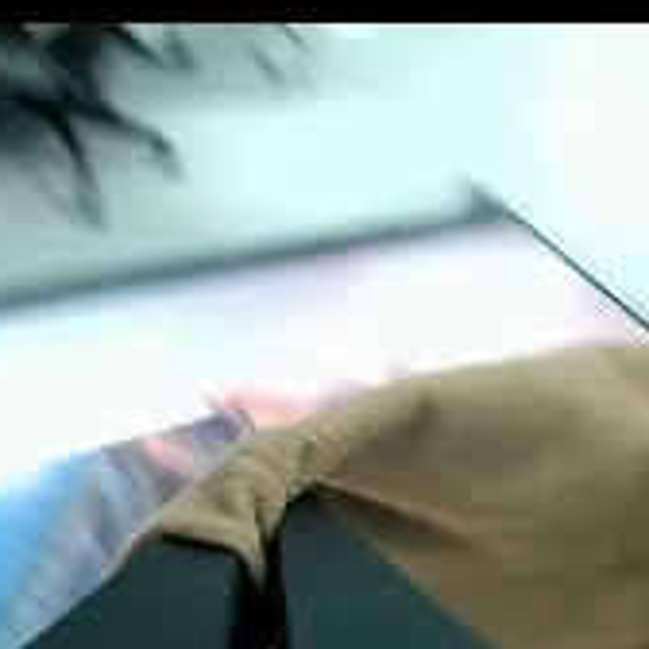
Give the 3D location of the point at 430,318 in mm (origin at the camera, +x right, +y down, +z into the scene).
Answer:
(135, -7, 1199)

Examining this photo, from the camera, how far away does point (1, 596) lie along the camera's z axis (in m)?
0.778

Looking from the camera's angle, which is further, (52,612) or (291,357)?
(291,357)

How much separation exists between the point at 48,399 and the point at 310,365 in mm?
308

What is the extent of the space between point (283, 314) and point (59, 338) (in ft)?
0.919

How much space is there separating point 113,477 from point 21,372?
0.177 m

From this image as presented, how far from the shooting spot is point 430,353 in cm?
114.3

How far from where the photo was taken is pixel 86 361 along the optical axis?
102.3cm

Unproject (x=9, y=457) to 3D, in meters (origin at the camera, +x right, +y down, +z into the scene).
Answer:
(-0.312, 0.132, 0.896)

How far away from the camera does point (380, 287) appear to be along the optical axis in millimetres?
1231

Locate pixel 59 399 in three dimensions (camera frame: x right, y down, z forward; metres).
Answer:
(-0.282, 0.080, 0.970)

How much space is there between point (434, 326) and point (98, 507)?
0.510 m

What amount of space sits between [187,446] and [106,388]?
119mm

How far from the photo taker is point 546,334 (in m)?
1.247

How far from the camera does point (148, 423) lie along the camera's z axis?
3.188 feet

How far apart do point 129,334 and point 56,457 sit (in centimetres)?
21.0

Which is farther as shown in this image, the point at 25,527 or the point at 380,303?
the point at 380,303

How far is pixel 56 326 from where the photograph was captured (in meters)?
1.058

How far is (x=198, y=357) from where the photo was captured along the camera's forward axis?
1.070 metres

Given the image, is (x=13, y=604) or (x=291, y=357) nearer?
(x=13, y=604)

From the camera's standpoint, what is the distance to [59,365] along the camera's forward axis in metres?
1.010
